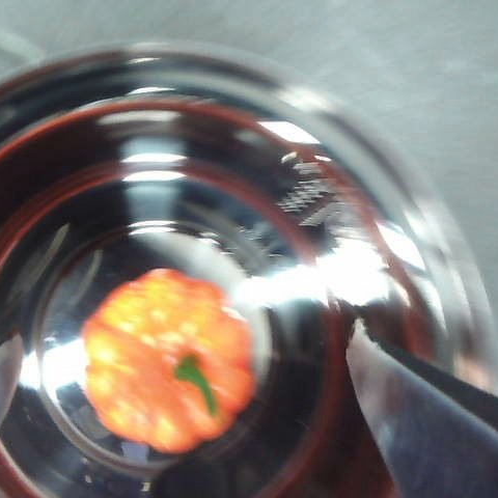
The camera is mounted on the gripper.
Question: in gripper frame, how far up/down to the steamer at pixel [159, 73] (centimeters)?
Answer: up: 7

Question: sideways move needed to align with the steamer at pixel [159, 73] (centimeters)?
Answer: left: 1

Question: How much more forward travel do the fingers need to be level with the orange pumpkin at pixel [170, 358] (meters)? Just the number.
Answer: 0.05

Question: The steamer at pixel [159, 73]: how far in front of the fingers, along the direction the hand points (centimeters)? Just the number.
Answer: 10

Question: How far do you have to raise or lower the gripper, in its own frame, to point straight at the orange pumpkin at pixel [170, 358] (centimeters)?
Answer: down: 4

